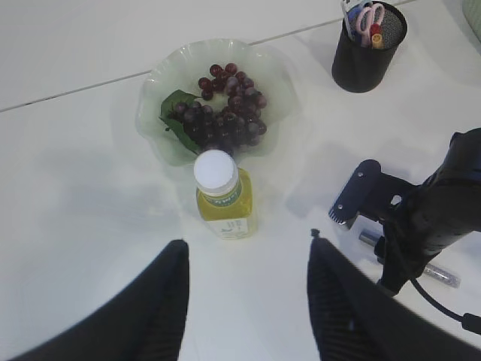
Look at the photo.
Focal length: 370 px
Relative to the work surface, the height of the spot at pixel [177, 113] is 61 mm.
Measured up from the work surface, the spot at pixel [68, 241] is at 0 mm.
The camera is 509 mm above the work surface.
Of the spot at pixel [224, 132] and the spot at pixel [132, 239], the spot at pixel [224, 132] is higher.
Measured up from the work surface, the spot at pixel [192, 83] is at 24 mm.
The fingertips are 386 mm off the work surface.
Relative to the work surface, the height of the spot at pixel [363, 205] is 125 mm.
